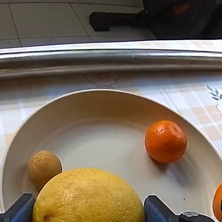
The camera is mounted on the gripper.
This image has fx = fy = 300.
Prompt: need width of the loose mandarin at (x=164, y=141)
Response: 3.8 cm

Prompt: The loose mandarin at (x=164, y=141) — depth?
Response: 24.9 cm

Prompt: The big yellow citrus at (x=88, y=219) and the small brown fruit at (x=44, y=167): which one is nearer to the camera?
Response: the big yellow citrus

